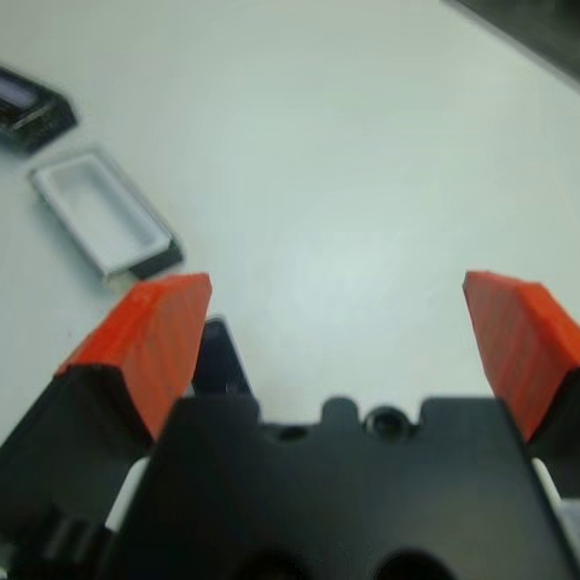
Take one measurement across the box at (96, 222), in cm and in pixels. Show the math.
Real size ~ 4.9 cm
Edge pixels: (74, 240), (138, 191)
Apparent size = sqrt((138 - 74)**2 + (240 - 191)**2) = 81 px
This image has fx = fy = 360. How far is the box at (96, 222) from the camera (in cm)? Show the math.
Depth = focal length * real size / apparent size = 360 * 4.9 / 81 = 21.8 cm
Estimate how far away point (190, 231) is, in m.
0.249
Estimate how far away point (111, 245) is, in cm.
22.4
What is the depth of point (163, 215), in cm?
25.2
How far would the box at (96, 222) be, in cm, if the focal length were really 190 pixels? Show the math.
Depth = focal length * real size / apparent size = 190 * 4.9 / 81 = 11.5 cm
